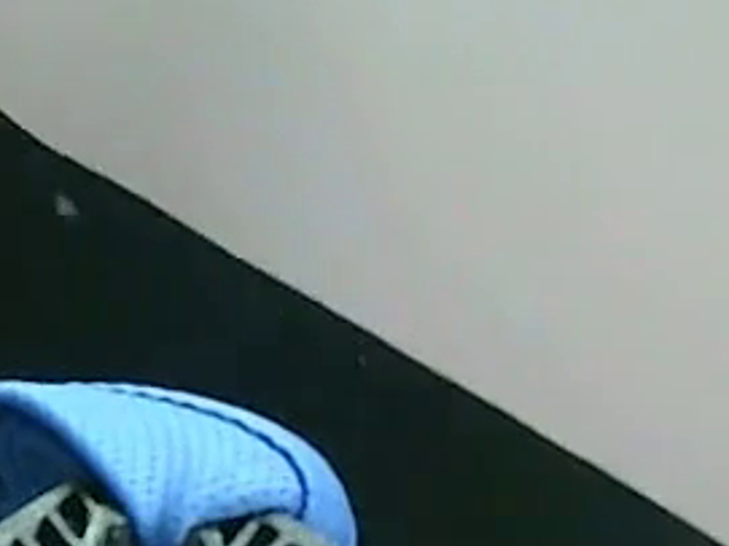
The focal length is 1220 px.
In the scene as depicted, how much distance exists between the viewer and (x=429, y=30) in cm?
36.7

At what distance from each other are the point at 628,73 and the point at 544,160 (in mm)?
35

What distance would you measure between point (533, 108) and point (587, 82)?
0.057 feet

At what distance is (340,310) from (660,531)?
13.2cm

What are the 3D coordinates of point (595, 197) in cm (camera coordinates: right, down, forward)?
(6.9, -2.3, 38.1)

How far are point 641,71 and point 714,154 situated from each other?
0.106 feet

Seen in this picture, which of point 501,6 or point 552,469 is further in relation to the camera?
point 552,469

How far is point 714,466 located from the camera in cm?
42.0

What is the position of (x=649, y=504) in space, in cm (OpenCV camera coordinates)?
(9.7, 8.0, 43.6)

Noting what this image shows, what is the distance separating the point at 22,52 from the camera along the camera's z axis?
395 millimetres

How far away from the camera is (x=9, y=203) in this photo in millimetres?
427

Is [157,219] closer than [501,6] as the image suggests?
No

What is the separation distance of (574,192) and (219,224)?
0.117 m

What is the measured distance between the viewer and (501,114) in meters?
0.375

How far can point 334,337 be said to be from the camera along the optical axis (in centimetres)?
43.6

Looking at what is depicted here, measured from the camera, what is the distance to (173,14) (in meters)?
0.383

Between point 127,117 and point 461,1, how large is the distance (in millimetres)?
116

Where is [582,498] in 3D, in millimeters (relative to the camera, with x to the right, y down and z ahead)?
(74, 77, 428)

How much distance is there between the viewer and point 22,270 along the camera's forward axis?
0.414 meters

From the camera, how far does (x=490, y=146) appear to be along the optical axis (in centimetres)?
38.2
